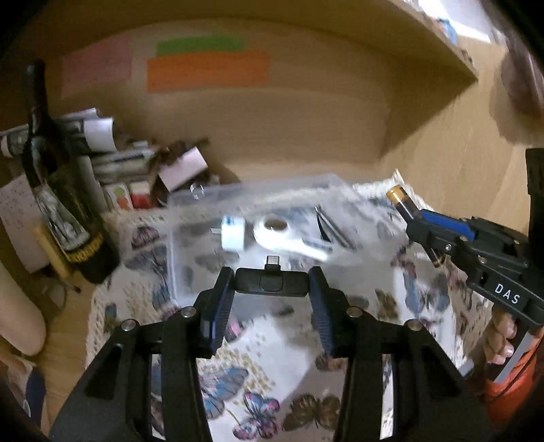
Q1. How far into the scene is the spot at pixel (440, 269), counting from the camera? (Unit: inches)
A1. 9.6 in

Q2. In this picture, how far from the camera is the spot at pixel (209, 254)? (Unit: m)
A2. 0.267 m

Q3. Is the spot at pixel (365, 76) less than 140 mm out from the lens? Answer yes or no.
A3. no

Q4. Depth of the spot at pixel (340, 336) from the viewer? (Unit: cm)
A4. 7.0 cm

